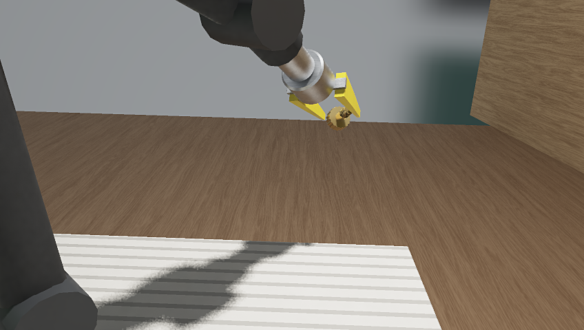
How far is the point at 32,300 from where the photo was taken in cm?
38.2

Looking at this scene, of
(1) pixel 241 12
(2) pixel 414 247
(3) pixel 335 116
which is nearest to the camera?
(1) pixel 241 12

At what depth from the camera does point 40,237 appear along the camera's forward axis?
1.249 ft

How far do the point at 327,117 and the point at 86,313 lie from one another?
460mm

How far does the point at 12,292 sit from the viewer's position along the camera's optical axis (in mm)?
379

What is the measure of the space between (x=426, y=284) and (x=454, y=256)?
0.31 m

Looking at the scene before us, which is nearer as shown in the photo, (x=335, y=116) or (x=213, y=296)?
(x=213, y=296)

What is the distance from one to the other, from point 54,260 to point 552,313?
2012mm

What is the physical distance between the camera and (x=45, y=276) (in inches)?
15.36

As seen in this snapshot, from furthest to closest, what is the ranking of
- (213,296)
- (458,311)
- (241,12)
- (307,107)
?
(458,311) > (307,107) > (213,296) > (241,12)

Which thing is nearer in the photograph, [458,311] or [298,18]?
[298,18]

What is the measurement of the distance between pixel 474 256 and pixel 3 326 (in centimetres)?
220.5

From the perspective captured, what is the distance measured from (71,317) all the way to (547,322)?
1918 millimetres

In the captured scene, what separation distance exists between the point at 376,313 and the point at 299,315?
0.10 m

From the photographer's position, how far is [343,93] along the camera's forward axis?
0.60m

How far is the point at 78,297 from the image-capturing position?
40.6 cm

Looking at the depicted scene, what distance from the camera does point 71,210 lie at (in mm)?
2571

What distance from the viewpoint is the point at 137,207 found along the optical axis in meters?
2.62

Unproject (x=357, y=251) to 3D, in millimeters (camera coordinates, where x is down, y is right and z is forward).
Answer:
(144, 108, 711)

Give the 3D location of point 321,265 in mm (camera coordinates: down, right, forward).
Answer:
(157, 47, 674)

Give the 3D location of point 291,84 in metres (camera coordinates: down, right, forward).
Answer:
(-0.106, 0.000, 0.569)

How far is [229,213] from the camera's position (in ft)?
8.46

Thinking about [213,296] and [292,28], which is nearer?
[292,28]
